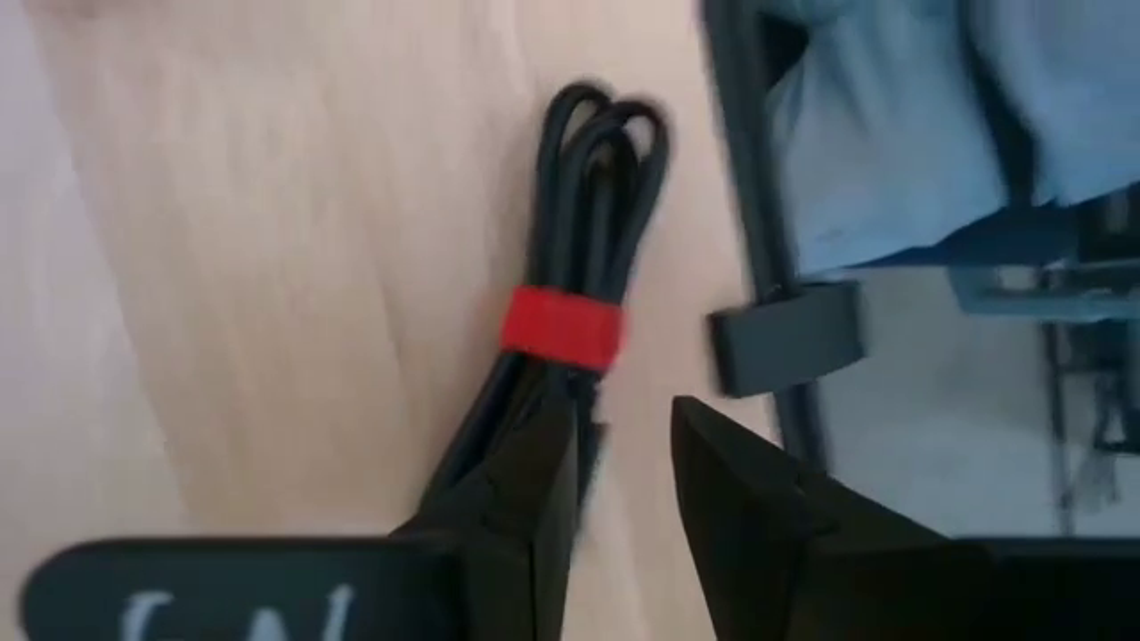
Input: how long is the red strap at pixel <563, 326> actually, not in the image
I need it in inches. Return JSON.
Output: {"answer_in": 1.0}
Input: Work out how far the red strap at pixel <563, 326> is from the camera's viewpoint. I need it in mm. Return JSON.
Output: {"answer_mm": 124}
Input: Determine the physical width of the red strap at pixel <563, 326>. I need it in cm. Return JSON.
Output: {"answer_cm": 1.5}
